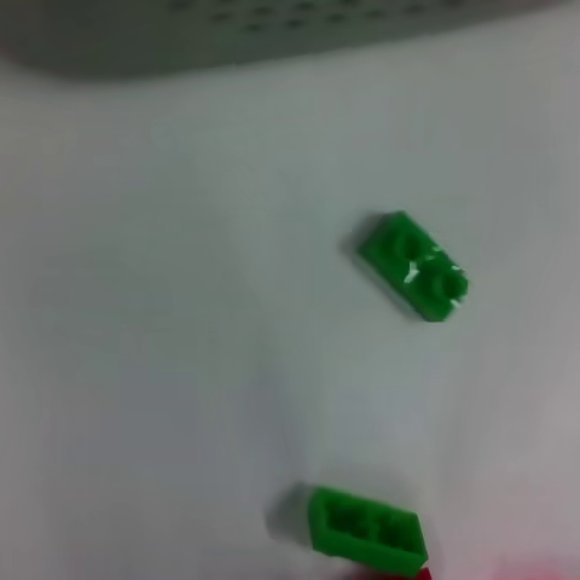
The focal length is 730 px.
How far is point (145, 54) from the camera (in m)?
0.179
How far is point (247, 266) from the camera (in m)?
0.212
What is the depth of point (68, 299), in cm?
20.5
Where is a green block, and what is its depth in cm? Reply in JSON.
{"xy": [399, 248], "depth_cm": 21.0}
